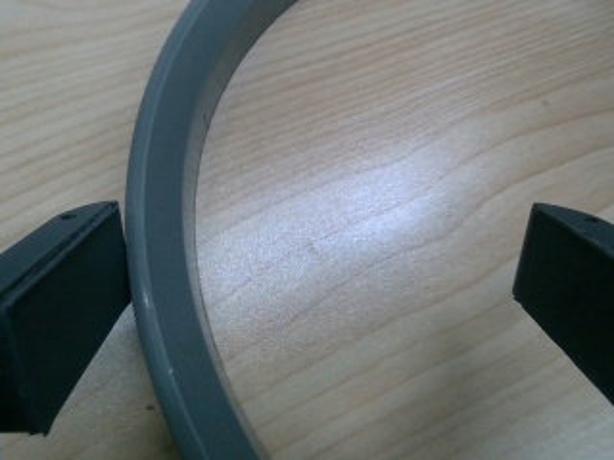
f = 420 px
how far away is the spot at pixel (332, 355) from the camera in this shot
110 mm
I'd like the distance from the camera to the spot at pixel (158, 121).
102 mm
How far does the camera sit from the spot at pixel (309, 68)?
139 mm
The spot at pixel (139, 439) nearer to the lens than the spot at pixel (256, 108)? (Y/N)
Y
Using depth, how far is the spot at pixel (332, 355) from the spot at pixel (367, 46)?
103 mm
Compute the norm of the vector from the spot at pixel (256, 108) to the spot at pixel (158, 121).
38 mm
